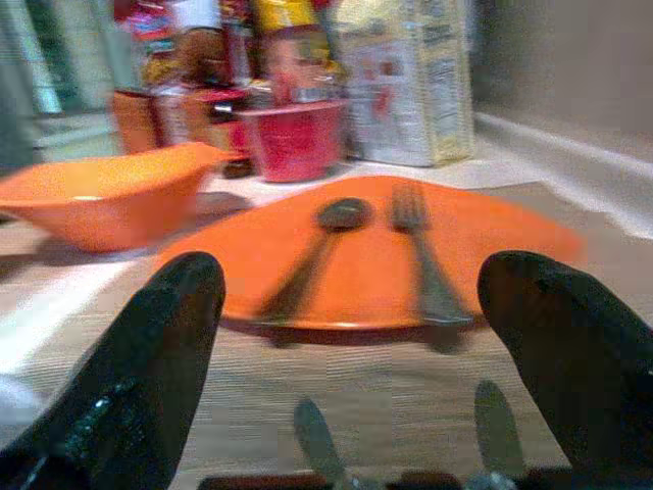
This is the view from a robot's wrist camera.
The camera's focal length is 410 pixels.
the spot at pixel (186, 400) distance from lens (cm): 7.9
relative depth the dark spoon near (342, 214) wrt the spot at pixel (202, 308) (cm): 21.3
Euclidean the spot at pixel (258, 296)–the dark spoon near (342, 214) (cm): 12.0
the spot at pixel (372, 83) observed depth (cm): 47.9
